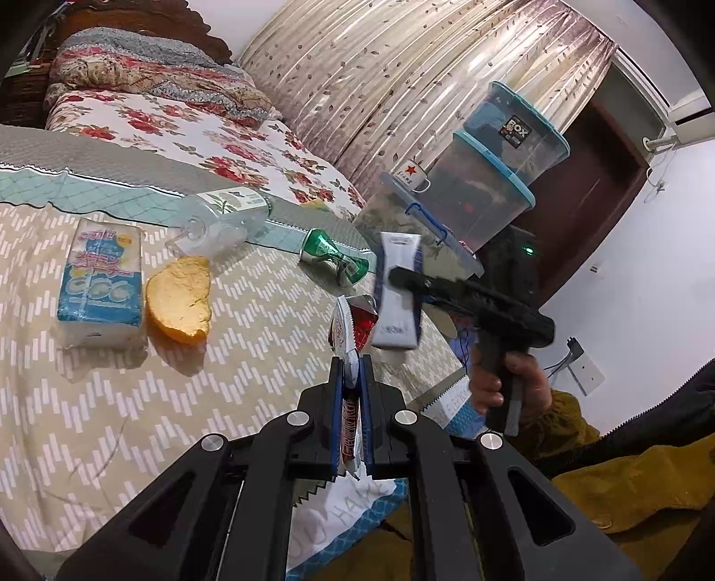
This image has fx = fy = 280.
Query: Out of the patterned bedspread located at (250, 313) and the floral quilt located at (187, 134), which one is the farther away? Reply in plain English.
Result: Of the pair the patterned bedspread located at (250, 313) and the floral quilt located at (187, 134), the one farther out is the floral quilt.
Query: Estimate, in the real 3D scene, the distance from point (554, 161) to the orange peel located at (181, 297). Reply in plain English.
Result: A string stretched from point (554, 161) to the orange peel located at (181, 297) would measure 1.13m.
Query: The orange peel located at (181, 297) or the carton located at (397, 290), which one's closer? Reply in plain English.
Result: Of the orange peel located at (181, 297) and the carton located at (397, 290), the one nearer the lens is the orange peel.
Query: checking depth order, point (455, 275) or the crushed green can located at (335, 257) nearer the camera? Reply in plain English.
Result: Of point (455, 275) and the crushed green can located at (335, 257), nearest the camera position is the crushed green can located at (335, 257).
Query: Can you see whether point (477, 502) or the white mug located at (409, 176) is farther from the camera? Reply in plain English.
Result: Measured from the camera, the farther of point (477, 502) and the white mug located at (409, 176) is the white mug located at (409, 176).
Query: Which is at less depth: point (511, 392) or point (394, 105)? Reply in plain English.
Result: In the depth comparison of point (511, 392) and point (394, 105), the closer one is point (511, 392).
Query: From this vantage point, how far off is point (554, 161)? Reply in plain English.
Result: From where the picture was taken, point (554, 161) is about 0.70m away.
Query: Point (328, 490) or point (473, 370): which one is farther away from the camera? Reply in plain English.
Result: In terms of distance to the camera, between point (328, 490) and point (473, 370) the larger belongs to point (473, 370).
